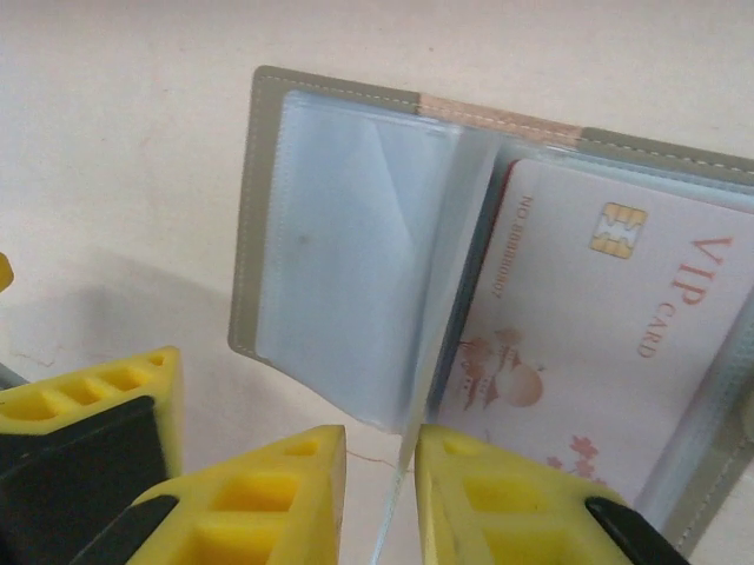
> Answer right or left: which side of the gripper is the pink VIP card @ x=589, y=317 on in the image?
Right.
> What should the robot do to move the grey card holder @ x=246, y=234 to where the pink VIP card @ x=589, y=317 is? Give the distances along the camera's left/right, up/down and forward/back.
4 inches to the right, 1 inch down and 2 inches back.
